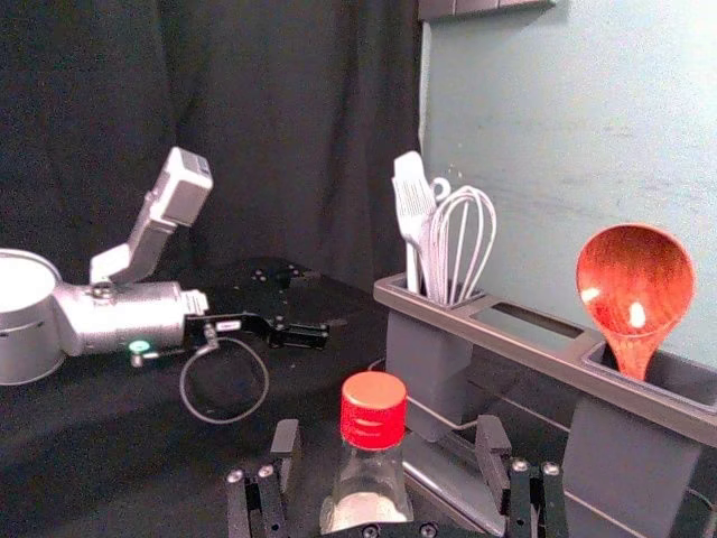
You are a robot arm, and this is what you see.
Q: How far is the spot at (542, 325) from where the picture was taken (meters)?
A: 0.304 m
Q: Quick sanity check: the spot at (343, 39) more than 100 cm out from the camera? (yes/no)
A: no
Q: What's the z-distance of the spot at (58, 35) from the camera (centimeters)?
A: 62.9 cm
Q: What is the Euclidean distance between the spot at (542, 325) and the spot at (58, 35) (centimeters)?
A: 74.7 cm
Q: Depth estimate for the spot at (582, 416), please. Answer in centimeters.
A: 25.5 cm
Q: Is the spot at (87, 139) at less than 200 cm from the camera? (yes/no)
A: yes
